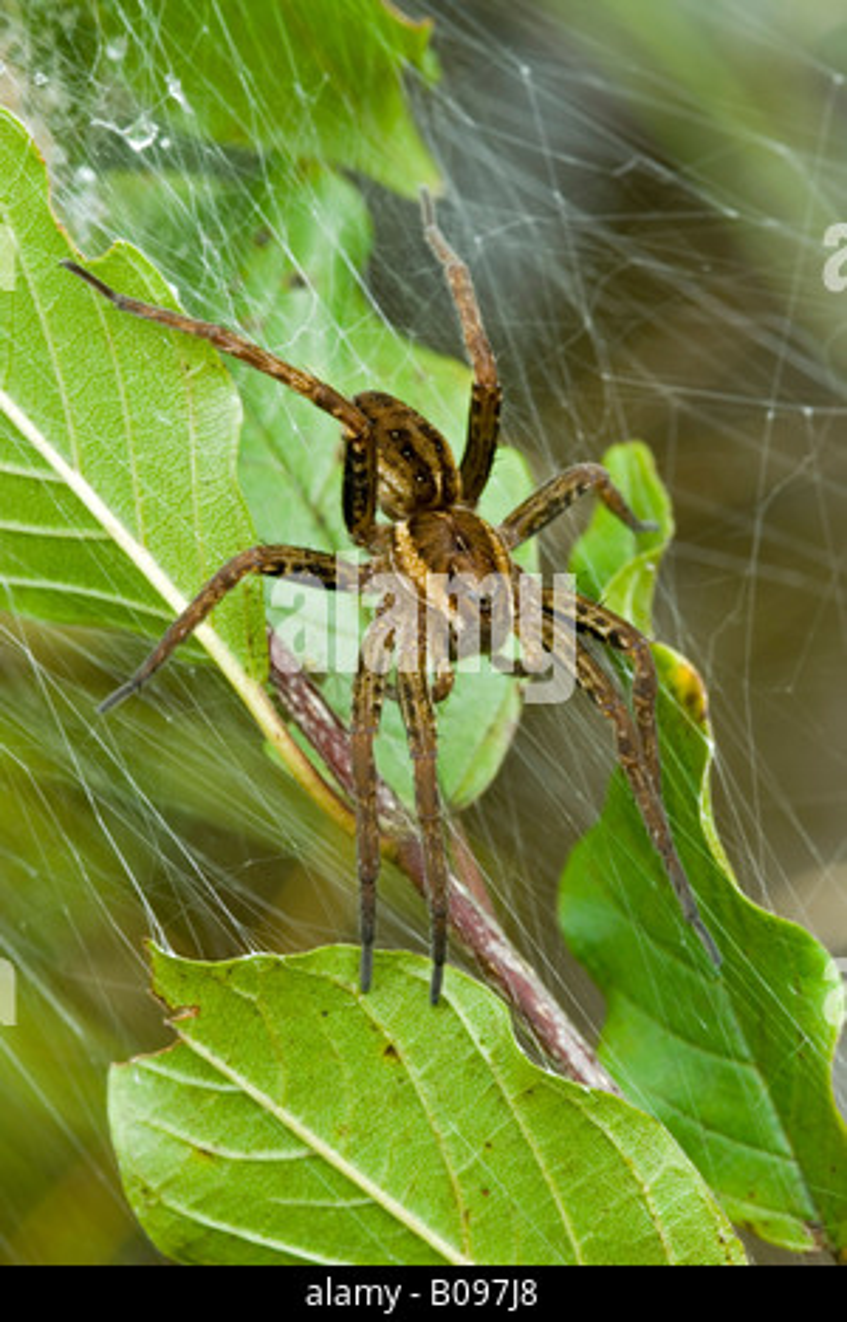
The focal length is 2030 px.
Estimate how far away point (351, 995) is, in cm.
11.1
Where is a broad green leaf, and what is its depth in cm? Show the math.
Pixel: (382, 1128)
Edge pixels: (111, 1077), (721, 1213)
Apparent size = √((721 − 111)² + (1213 − 1077)²) = 625 px
Actual size ≈ 3.4 cm
Depth = focal length × actual size ÷ apparent size = 2030 × 3.4 ÷ 625 = 11.0 cm
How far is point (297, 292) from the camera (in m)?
0.15
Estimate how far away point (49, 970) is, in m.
0.16
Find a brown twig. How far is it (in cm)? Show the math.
Pixel: (464, 882)
Edge pixels: (272, 634), (605, 1091)
Apparent size = √((605 − 272)² + (1091 − 634)²) = 565 px
Actual size ≈ 3.4 cm
Depth = focal length × actual size ÷ apparent size = 2030 × 3.4 ÷ 565 = 12.2 cm
